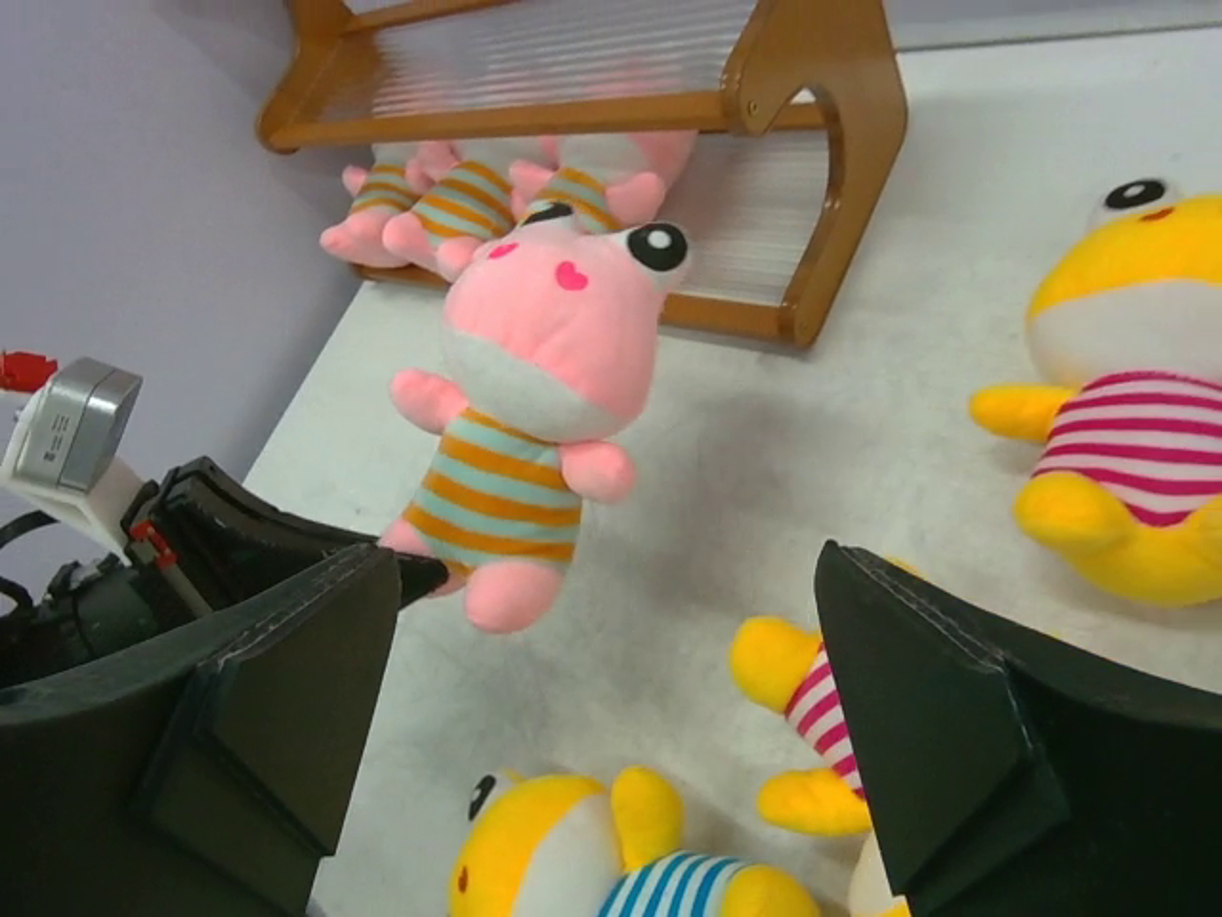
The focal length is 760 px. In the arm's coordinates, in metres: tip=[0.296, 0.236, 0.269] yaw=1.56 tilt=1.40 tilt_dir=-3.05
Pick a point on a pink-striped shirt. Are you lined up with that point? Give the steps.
Pink-striped shirt: at (1138, 430)
Going straight down, the gripper lands at: (899, 734)
Gap right in the image ≈ 0.124 m
Gap up in the image ≈ 0.095 m
Image right, in the arm's axes = (cos(yaw), sin(yaw)) = (cos(1.56), sin(1.56)) = (0.011, 1.000)
Image up, in the arm's axes = (-sin(yaw), cos(yaw)) = (-1.000, 0.011)
Move = gap right * image right + gap up * image up = 0.124 * (0.011, 1.000) + 0.095 * (-1.000, 0.011) = (-0.094, 0.125) m
Goal = tip + move = (0.296, 0.236) + (-0.094, 0.125) = (0.202, 0.361) m
Length of the move = sqrt((-0.094)^2 + 0.125^2) = 0.156 m
Lined up (within 0.02 m)? 0.156 >= 0.02, so no
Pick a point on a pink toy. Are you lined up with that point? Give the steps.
Pink toy: at (548, 329)
Going straight down, the gripper lands at: (899, 734)
Gap right in the image ≈ -0.076 m
Gap up in the image ≈ 0.143 m
Image right, in the arm's axes = (cos(yaw), sin(yaw)) = (cos(1.56), sin(1.56)) = (0.011, 1.000)
Image up, in the arm's axes = (-sin(yaw), cos(yaw)) = (-1.000, 0.011)
Move = gap right * image right + gap up * image up = -0.076 * (0.011, 1.000) + 0.143 * (-1.000, 0.011) = (-0.144, -0.074) m
Goal = tip + move = (0.296, 0.236) + (-0.144, -0.074) = (0.152, 0.162) m
Length of the move = sqrt((-0.144)^2 + (-0.074)^2) = 0.162 m
Lined up (within 0.02 m)? 0.162 >= 0.02, so no
